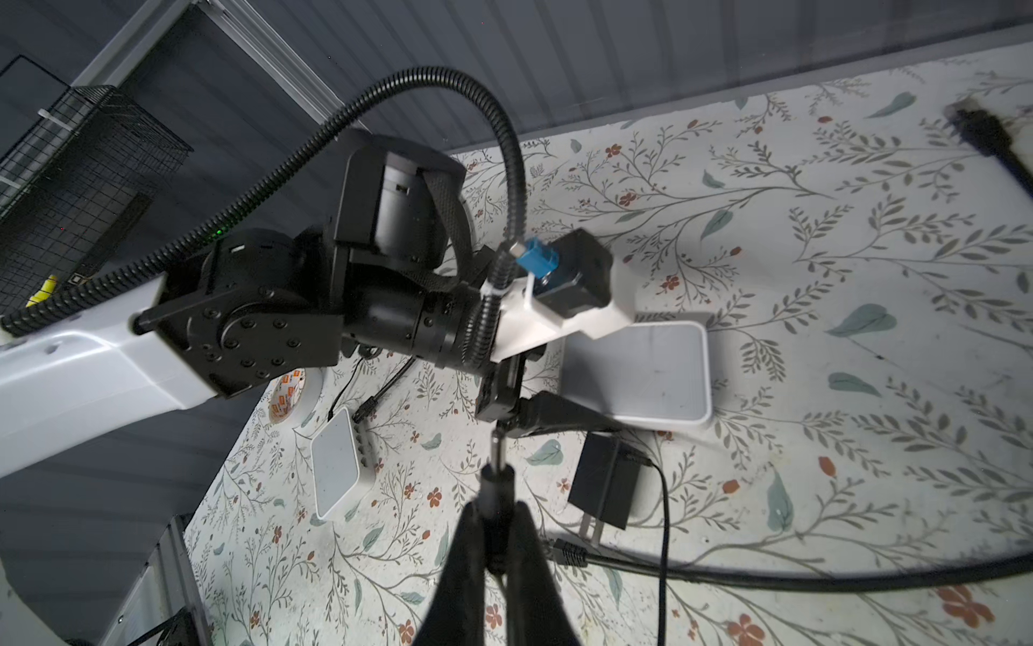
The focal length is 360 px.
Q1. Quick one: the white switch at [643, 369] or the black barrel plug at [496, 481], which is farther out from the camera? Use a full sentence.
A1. When the black barrel plug at [496, 481] and the white switch at [643, 369] are compared by camera distance, the farther is the white switch.

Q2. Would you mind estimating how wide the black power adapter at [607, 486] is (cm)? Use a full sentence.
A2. From the image, the width of the black power adapter at [607, 486] is estimated at 3.9 centimetres.

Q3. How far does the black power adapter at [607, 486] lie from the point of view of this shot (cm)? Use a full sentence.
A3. Relative to the camera, the black power adapter at [607, 486] sits at a depth of 23.2 centimetres.

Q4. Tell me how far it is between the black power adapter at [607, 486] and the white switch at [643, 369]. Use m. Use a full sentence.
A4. The direct distance between the black power adapter at [607, 486] and the white switch at [643, 369] works out to 0.080 metres.

